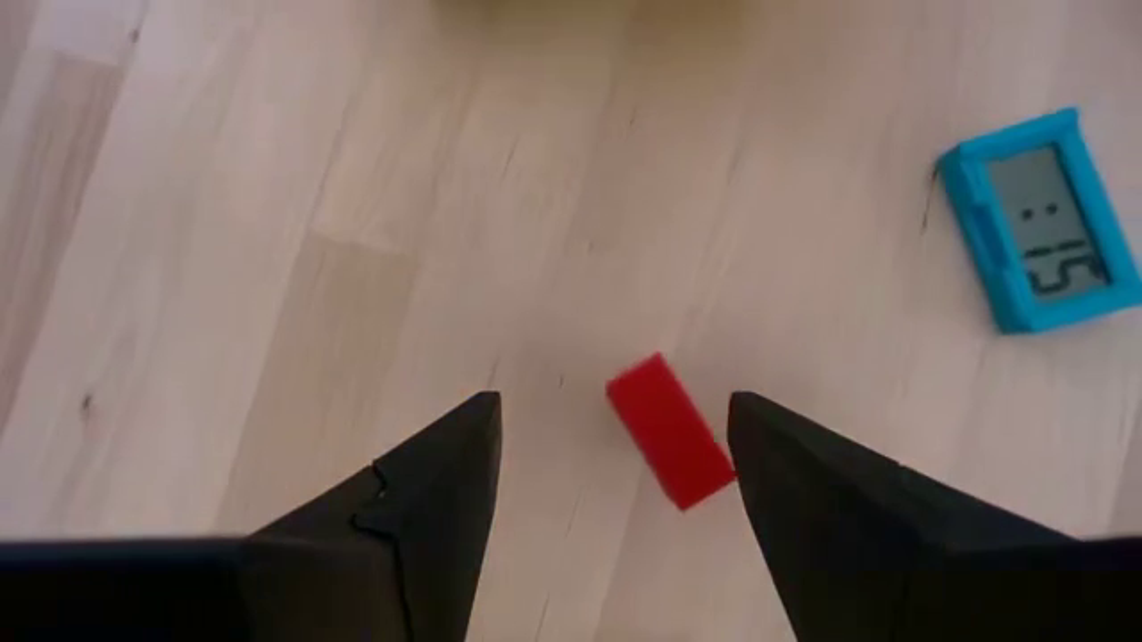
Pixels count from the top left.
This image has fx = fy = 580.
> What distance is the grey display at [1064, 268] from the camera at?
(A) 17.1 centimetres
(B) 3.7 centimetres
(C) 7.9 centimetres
(A)
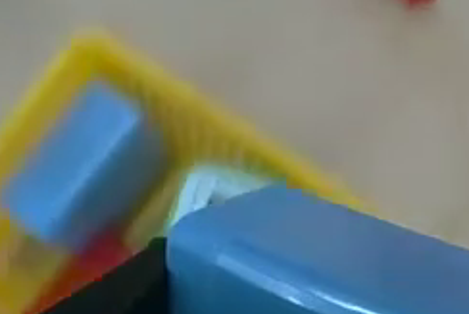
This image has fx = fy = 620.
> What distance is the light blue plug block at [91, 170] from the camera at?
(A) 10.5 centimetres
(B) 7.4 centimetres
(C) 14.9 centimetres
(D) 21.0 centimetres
(D)
